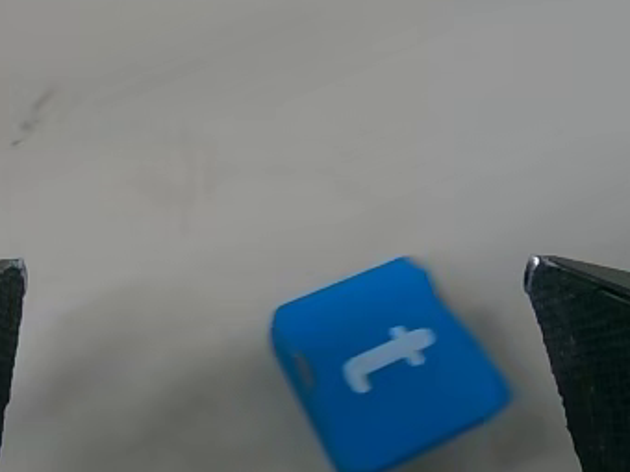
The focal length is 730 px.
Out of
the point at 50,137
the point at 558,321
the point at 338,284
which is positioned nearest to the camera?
the point at 558,321

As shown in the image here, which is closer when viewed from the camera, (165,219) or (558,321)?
(558,321)

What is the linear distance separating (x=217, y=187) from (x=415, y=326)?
49 mm

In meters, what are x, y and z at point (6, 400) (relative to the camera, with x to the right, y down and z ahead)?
(-0.039, 0.021, 0.088)

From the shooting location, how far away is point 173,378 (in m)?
0.122

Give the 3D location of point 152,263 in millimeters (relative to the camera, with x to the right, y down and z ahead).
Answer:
(-30, 5, 133)

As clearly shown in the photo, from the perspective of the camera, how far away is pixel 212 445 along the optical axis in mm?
117

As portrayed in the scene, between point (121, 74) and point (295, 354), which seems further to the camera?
point (121, 74)

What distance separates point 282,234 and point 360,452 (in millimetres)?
47

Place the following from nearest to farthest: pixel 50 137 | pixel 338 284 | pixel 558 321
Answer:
pixel 558 321 → pixel 338 284 → pixel 50 137

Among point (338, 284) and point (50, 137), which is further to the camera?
point (50, 137)

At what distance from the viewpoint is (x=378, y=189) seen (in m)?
0.149

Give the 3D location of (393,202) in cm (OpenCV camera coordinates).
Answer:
(1.5, -0.7, 14.8)

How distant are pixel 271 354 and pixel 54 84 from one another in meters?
0.078

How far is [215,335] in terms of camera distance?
5.02 inches

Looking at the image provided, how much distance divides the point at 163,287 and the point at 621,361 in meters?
0.076

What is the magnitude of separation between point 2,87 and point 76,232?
43mm

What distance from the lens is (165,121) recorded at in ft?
0.501

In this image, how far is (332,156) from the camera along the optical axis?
0.153 metres

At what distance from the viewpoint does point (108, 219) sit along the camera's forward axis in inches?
5.41

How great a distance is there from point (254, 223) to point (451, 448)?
0.053 m

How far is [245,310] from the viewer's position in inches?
5.17

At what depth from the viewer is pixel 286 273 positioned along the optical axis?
13.7 centimetres
